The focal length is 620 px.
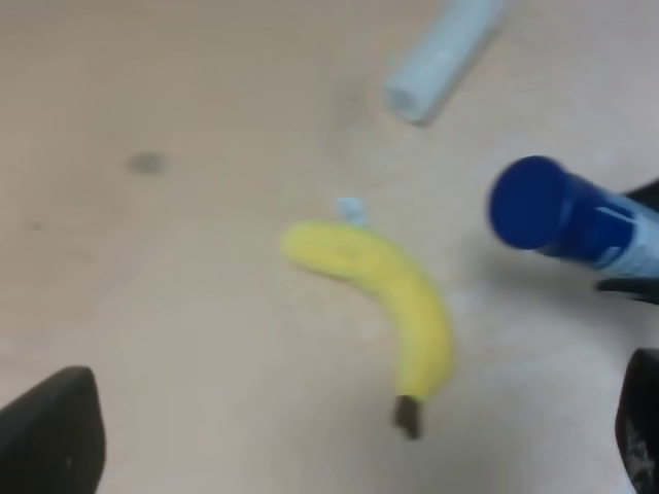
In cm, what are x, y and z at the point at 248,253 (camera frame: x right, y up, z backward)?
(-6.4, -0.8, -50.4)

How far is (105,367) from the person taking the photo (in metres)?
0.447

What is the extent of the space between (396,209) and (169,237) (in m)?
0.200

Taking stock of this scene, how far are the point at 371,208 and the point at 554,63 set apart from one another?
0.283m

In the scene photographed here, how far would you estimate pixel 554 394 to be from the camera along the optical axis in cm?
55.2

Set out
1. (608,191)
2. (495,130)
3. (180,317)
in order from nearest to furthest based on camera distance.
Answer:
(608,191) → (180,317) → (495,130)

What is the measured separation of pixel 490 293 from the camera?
0.561 m

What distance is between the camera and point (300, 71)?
57.0 cm

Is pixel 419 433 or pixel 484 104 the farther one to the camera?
pixel 484 104

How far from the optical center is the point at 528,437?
1.745 feet

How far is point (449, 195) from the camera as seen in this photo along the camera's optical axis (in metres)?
0.580

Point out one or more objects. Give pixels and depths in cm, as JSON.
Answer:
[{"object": "white tube", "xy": [443, 50], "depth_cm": 58.1}]

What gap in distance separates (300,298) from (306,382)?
0.066 meters

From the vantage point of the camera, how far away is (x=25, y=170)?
18.46 inches

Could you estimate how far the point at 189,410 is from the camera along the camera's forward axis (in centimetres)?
45.5

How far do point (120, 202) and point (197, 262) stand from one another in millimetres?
74

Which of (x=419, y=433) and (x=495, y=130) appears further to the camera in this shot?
(x=495, y=130)

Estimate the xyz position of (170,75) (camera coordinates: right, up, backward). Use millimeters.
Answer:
(-133, 141, -528)
